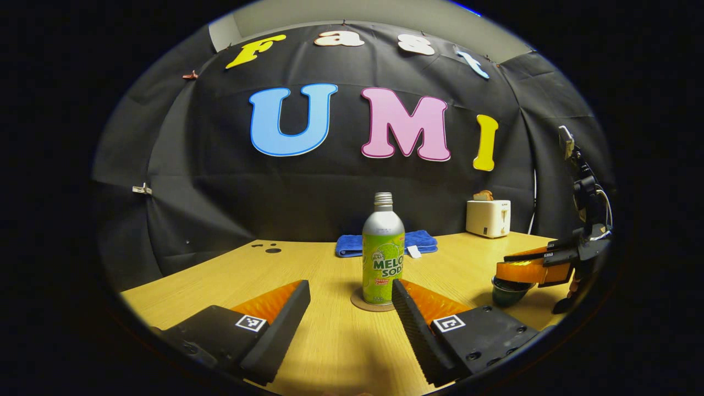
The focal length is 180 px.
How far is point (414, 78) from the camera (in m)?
0.555
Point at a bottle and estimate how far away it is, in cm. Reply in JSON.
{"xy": [382, 231], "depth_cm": 23.3}
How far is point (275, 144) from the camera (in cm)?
56.1
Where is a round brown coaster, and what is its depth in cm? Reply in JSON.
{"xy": [358, 300], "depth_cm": 26.6}
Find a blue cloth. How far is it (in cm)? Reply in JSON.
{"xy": [348, 248], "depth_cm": 52.5}
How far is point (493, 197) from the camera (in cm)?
68.0
